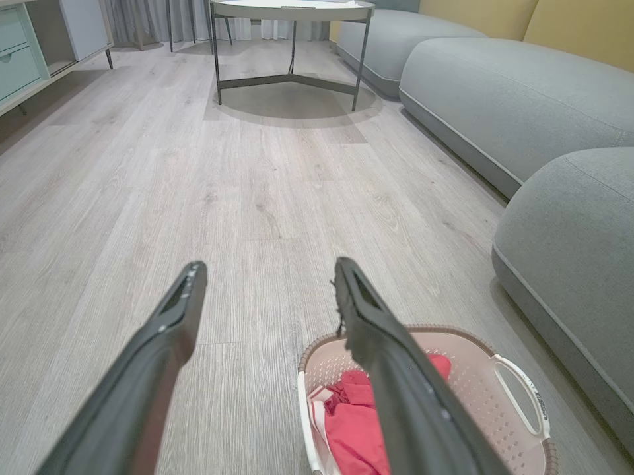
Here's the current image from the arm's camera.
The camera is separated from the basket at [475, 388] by 51 centimeters.
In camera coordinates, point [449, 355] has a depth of 54 centimeters.
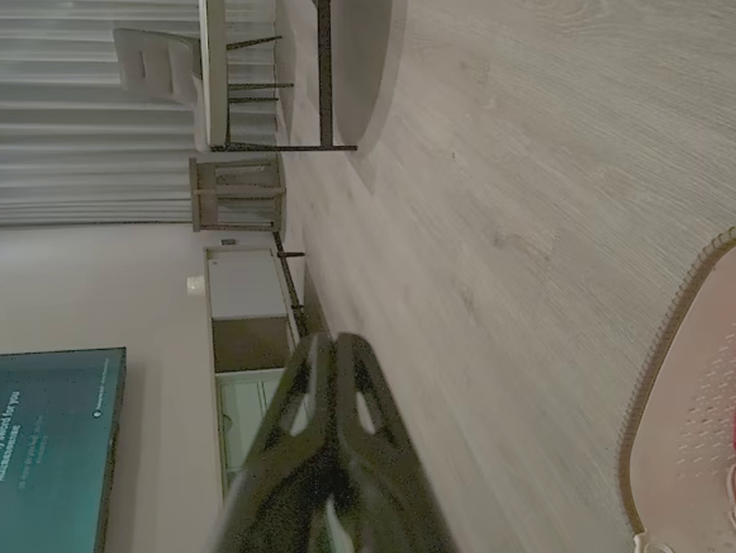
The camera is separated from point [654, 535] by 52 centimeters.
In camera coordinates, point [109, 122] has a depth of 395 centimeters.
